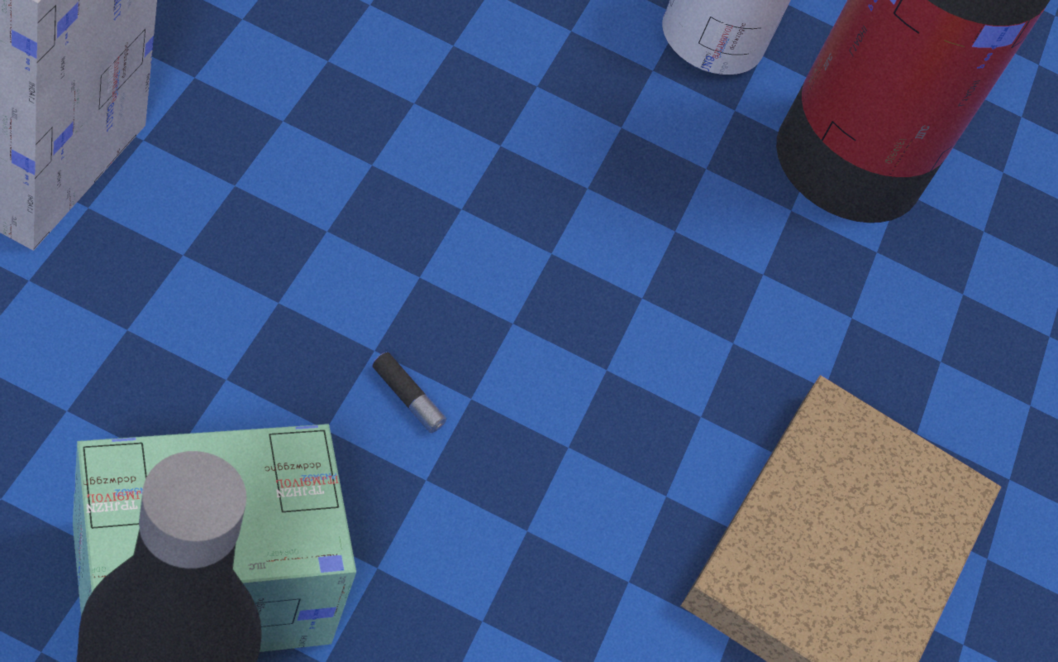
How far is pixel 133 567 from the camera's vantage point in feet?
1.749

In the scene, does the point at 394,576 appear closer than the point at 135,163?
Yes

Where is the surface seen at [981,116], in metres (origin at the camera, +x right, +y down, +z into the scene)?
(0.269, -0.128, 1.033)

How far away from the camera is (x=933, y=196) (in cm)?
98.4

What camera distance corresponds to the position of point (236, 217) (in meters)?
0.858

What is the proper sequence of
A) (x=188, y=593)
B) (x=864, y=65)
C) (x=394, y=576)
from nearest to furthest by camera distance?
(x=188, y=593) < (x=394, y=576) < (x=864, y=65)

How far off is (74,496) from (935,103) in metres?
0.465

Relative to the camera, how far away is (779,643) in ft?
2.530

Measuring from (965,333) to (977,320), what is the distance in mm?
13

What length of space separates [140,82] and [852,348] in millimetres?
385

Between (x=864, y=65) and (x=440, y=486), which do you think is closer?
(x=440, y=486)

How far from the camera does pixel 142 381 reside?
792 mm

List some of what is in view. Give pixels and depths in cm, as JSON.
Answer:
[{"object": "battery", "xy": [409, 392], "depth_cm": 81.1}]

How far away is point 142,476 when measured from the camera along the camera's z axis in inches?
27.05

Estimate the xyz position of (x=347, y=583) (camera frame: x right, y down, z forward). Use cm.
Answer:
(-7.3, 10.1, 69.4)

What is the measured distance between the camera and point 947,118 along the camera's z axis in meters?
0.893

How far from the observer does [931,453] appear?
85.0 cm

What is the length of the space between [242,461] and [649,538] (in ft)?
0.680
